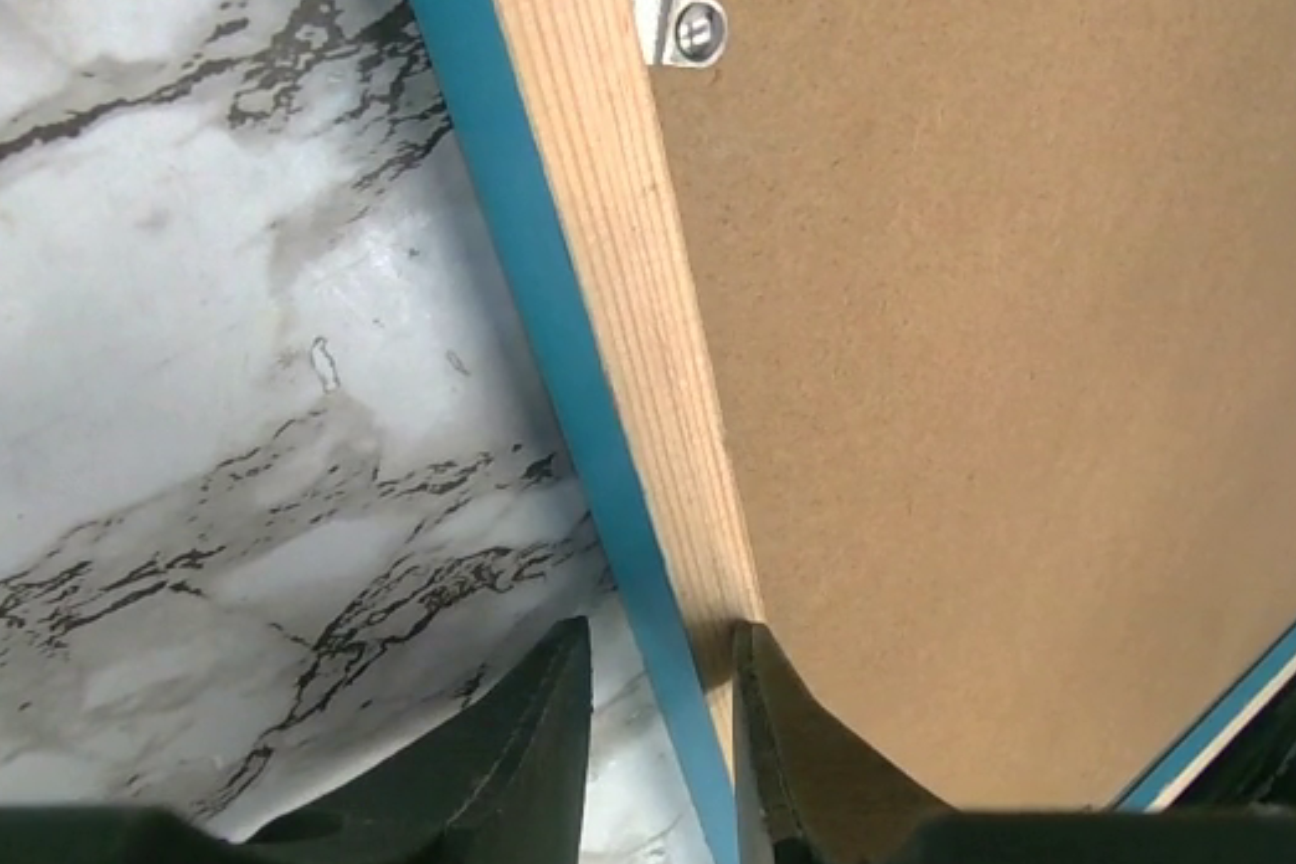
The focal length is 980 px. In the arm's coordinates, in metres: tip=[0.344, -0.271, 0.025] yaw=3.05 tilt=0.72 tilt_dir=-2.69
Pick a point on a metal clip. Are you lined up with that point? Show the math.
Metal clip: pixel (679, 26)
Spot straight below the gripper: (656, 644)
Offset right in the image ≈ 0.004 m
Offset up in the image ≈ 0.085 m
Image right, in the arm's axes = (cos(yaw), sin(yaw)) = (cos(3.05), sin(3.05)) = (-0.996, 0.091)
Image up, in the arm's axes = (-sin(yaw), cos(yaw)) = (-0.091, -0.996)
Move = offset right * image right + offset up * image up = 0.004 * (-0.996, 0.091) + 0.085 * (-0.091, -0.996) = (-0.012, -0.084) m
Goal = tip + move = (0.344, -0.271) + (-0.012, -0.084) = (0.332, -0.355) m
Length of the move = sqrt((-0.012)^2 + (-0.084)^2) = 0.085 m
Lined up (within 0.02 m)? 0.085 >= 0.02, so no
